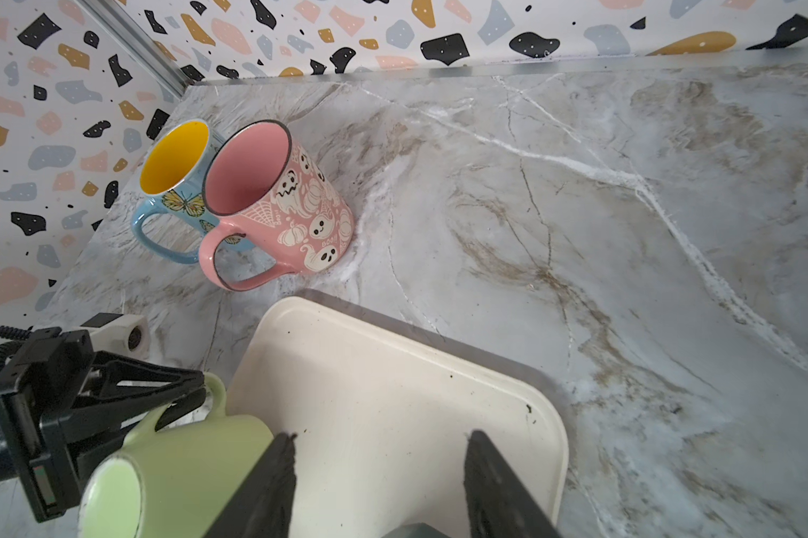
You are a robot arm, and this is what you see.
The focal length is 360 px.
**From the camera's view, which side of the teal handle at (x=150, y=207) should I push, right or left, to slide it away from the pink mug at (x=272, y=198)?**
right

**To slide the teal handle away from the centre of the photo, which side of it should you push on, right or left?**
right

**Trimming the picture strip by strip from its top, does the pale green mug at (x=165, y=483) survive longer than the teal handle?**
yes

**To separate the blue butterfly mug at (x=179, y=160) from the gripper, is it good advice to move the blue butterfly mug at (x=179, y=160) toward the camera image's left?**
yes

